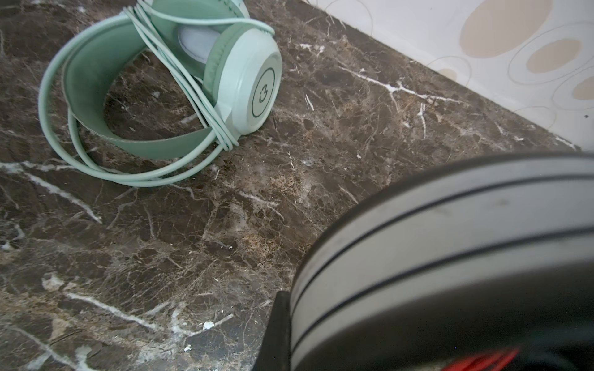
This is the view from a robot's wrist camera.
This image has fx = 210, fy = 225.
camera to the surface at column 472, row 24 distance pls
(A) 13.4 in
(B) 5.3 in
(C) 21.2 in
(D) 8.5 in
(A)
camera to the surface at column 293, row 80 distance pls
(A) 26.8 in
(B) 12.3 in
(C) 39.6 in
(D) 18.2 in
(B)
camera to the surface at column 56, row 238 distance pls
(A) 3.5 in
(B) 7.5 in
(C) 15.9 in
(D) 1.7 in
(B)
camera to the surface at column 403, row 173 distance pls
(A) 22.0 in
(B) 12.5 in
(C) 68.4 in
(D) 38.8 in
(B)
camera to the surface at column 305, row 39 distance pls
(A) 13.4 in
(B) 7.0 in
(A)
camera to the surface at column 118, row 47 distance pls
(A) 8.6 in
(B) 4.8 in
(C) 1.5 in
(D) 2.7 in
(A)
